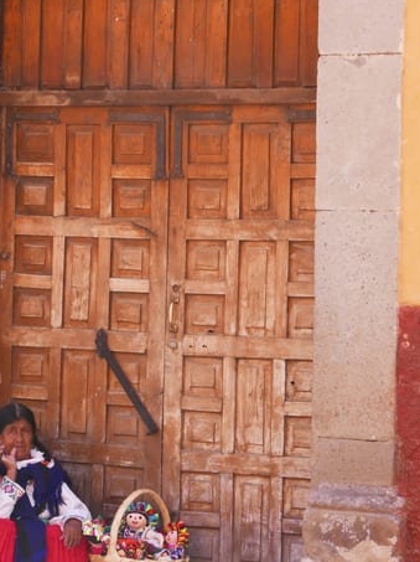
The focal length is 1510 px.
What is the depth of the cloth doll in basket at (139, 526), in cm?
641.8
